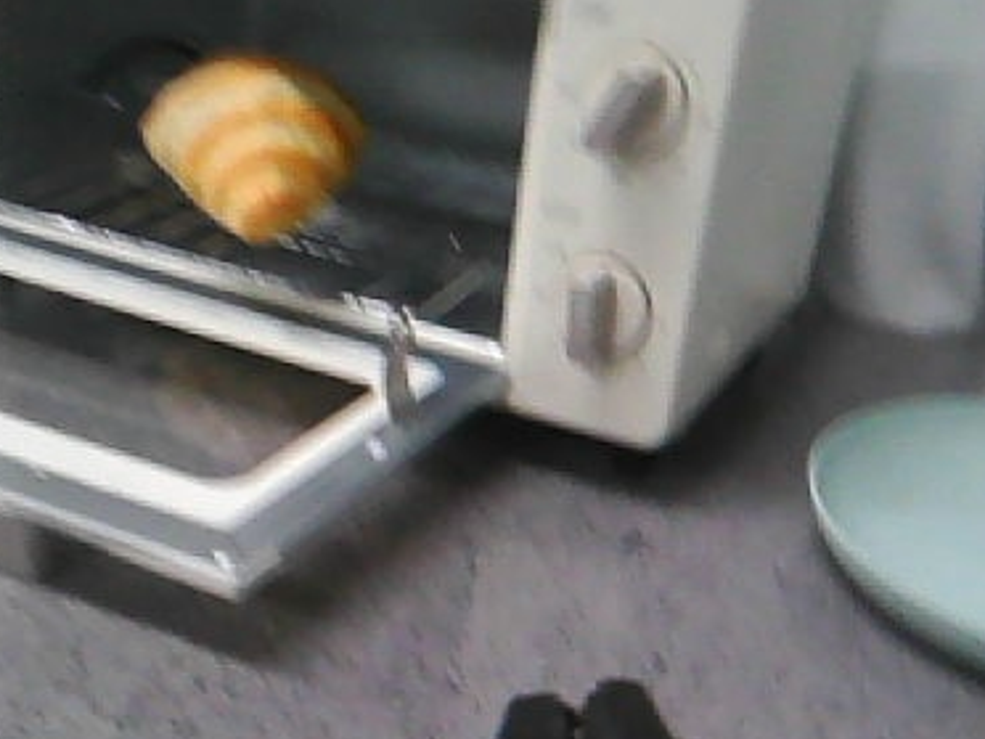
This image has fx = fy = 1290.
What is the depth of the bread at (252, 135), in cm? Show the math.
Real span ≈ 7.1 cm
Opposite edges: (192, 196), (314, 75)
Span in the image = √((314 - 192)² + (196 - 75)²) = 172 px
Depth = focal length · real span / span in the image = 1290 · 7.1 / 172 = 53.2 cm
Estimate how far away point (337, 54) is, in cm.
70.6
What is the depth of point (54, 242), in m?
0.553
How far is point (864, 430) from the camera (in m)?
0.514
